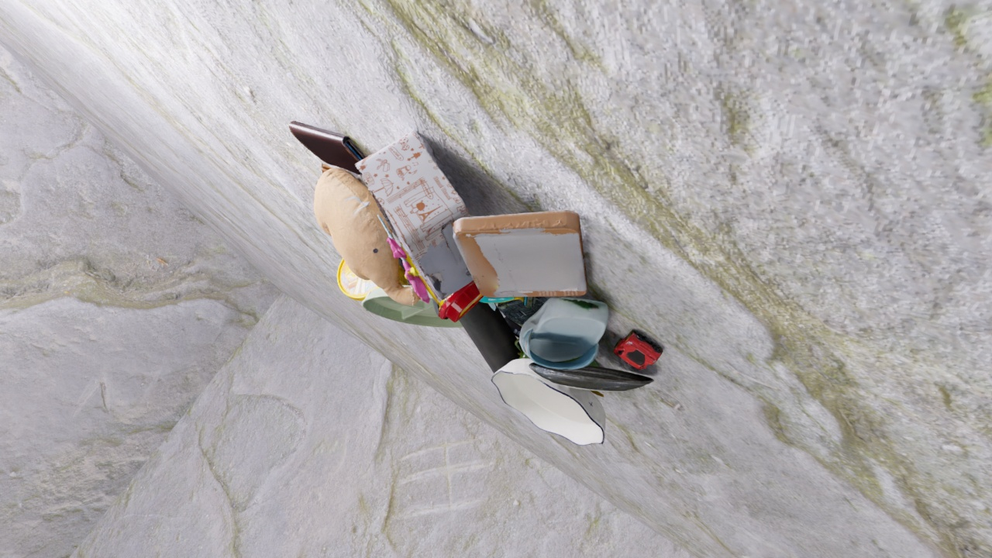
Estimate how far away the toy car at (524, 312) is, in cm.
104.0
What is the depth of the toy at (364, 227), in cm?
97.3
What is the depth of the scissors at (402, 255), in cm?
86.3
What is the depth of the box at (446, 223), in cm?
80.9
